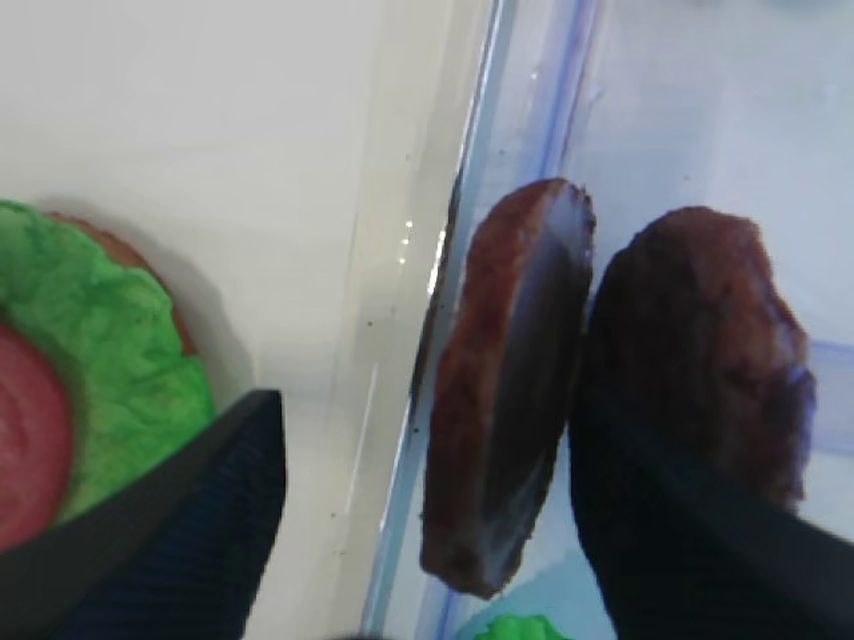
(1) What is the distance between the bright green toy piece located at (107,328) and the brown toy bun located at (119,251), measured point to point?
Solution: 0.8 inches
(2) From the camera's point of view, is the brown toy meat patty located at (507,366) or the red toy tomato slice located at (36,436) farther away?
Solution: the red toy tomato slice
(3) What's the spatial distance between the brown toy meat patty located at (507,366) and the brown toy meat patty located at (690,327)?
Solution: 1.4 inches
